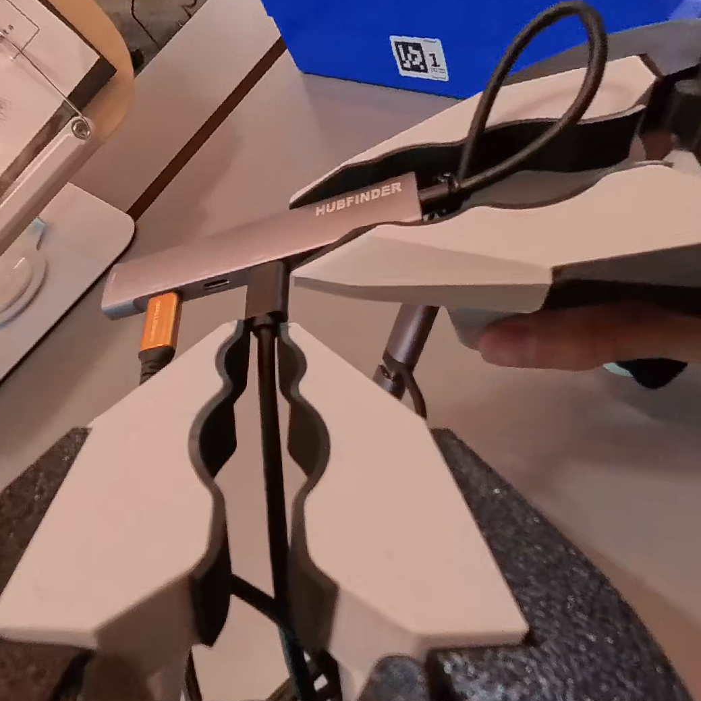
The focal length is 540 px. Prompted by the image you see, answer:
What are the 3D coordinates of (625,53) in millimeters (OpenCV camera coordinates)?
(73, -81, 171)

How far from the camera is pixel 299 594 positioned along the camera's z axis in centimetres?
7.4

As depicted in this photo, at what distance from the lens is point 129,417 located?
9.3cm

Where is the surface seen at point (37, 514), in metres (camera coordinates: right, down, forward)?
(-0.046, 0.024, 0.071)

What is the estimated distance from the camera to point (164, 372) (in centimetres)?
10.6

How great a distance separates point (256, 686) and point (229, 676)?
1.4 centimetres

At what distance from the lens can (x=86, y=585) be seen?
0.205ft

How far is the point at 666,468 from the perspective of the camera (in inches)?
9.45

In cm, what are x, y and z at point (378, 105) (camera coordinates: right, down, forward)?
(1.5, -17.8, 41.8)

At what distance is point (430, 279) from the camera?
14.3 centimetres

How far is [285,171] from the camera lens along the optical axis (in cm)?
41.1

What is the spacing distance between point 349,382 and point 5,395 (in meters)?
0.368

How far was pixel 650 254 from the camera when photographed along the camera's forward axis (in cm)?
13.4

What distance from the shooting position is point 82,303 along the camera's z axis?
400 millimetres
